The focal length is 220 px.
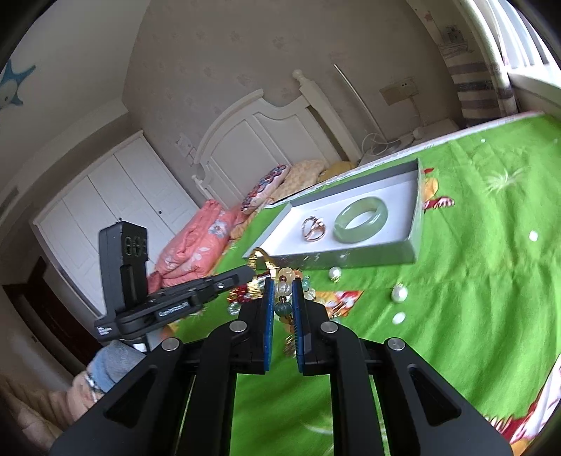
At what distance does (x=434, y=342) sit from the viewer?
10.8cm

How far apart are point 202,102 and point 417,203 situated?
5.495 ft

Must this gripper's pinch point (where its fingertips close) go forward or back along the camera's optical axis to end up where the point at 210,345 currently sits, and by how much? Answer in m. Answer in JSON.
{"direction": "back", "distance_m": 0.067}

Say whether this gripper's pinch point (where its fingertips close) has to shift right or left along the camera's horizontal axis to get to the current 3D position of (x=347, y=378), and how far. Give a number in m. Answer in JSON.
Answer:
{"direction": "right", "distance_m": 0.017}

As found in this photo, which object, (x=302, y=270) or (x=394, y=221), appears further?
(x=302, y=270)

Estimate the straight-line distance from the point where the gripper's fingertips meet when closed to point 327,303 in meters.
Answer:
0.104

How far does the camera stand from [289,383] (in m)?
0.157

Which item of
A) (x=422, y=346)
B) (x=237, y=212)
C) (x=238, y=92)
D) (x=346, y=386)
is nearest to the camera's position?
(x=346, y=386)

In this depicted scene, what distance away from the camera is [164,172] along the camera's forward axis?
2.193m

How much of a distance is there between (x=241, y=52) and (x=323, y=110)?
63.1 centimetres

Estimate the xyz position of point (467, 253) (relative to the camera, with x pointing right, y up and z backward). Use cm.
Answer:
(15.9, -1.8, -13.5)

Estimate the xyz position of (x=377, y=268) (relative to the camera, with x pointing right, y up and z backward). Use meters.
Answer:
(0.098, -0.038, -0.205)

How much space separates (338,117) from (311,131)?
0.179 meters

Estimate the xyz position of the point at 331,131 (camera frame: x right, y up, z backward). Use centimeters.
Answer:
(26.0, 53.5, -104.7)

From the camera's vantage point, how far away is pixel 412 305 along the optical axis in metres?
0.145

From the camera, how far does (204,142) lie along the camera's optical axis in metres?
1.550

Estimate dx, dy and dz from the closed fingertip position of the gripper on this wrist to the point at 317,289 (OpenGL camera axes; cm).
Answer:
(4.0, -3.0, -11.3)

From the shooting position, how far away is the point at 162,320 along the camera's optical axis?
0.144 metres

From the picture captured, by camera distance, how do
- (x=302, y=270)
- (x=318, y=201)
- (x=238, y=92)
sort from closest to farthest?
(x=302, y=270)
(x=318, y=201)
(x=238, y=92)

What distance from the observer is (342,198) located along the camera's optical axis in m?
0.381

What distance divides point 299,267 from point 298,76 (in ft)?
3.362

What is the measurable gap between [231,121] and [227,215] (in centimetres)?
64.7

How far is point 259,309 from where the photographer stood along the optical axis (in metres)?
0.089

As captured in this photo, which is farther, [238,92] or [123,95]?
[123,95]

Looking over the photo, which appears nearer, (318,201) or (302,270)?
(302,270)

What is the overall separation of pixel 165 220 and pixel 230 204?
33.11 inches

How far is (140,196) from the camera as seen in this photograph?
198.9cm
